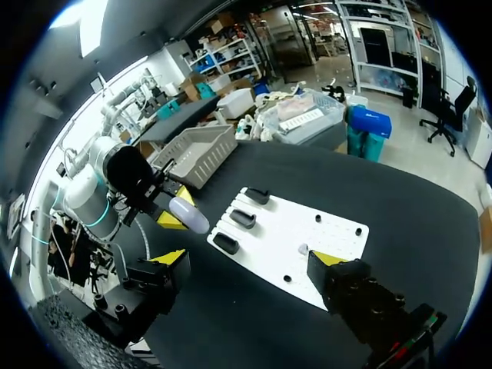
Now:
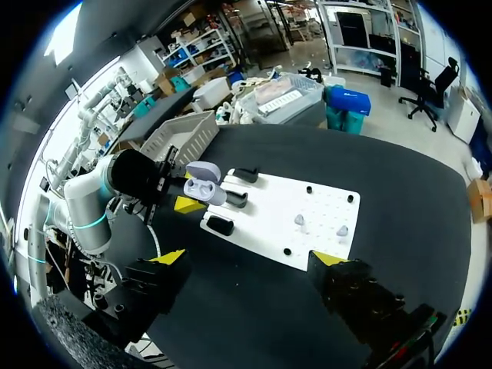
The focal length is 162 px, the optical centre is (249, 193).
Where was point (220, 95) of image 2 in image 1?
[243, 107]
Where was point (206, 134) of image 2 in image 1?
[224, 148]
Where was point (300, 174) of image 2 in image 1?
[310, 201]
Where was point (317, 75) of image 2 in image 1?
[340, 94]
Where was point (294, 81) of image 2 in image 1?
[316, 99]
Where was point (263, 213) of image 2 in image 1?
[269, 236]
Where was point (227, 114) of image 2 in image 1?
[249, 127]
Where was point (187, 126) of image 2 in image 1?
[207, 137]
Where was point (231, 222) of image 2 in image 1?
[237, 241]
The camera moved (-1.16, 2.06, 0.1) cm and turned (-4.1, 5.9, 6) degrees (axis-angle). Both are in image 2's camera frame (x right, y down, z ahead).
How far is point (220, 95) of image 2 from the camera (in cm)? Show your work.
Same point in image 1: (243, 107)
Lens distortion: too large to triangulate
Estimated depth ≈ 153.8 cm
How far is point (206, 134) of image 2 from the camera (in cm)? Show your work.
Same point in image 1: (224, 148)
Lens distortion: small
Corrected for the turn = (224, 148) rotated by (4.1, -5.9, -6) degrees = (200, 138)
Shift in x = 200 - 206 = -6 px, too small to triangulate
Estimated depth ≈ 48.8 cm
